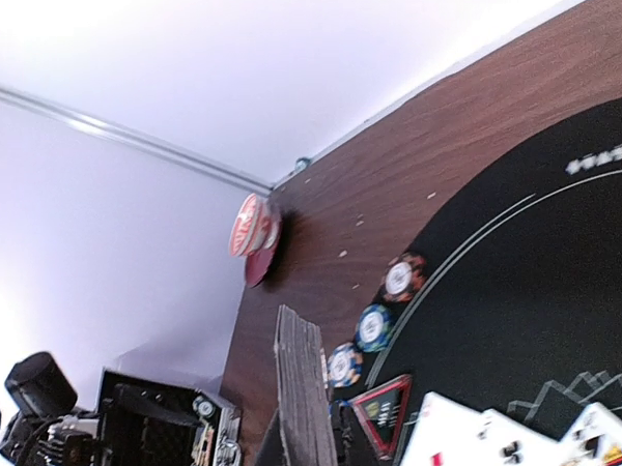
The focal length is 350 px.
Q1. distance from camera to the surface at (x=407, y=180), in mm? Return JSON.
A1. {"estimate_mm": 336}

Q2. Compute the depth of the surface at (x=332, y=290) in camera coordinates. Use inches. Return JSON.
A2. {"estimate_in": 15.6}

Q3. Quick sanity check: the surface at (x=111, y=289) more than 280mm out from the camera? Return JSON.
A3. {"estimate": true}

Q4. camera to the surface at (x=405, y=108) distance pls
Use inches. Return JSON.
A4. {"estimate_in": 14.9}

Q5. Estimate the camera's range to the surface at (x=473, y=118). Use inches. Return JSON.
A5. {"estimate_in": 10.8}

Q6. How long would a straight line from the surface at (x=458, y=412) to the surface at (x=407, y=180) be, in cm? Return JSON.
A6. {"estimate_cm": 22.0}

